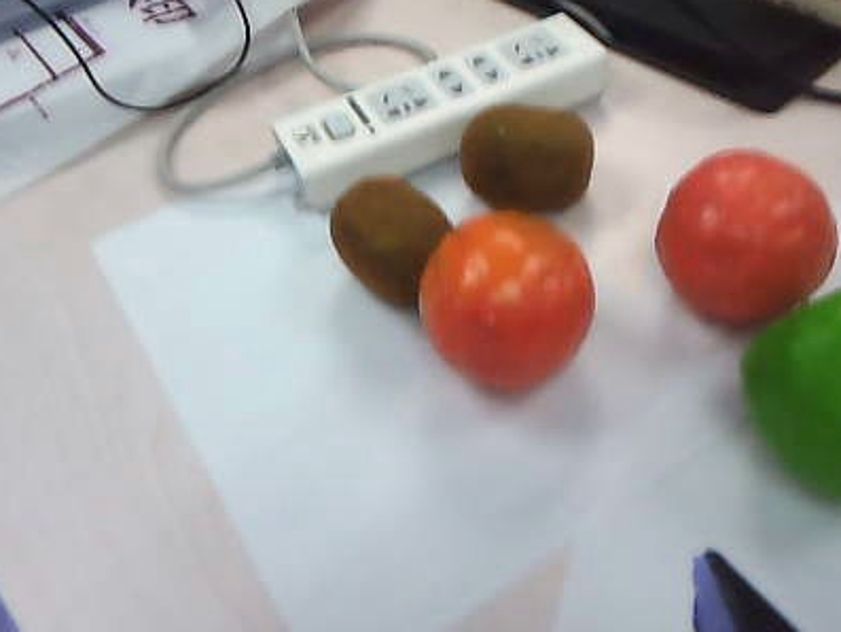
### Along the gripper's pointing direction, would the white power strip at x=397, y=126 lie beyond a 7 inches advance? (yes/no)
yes

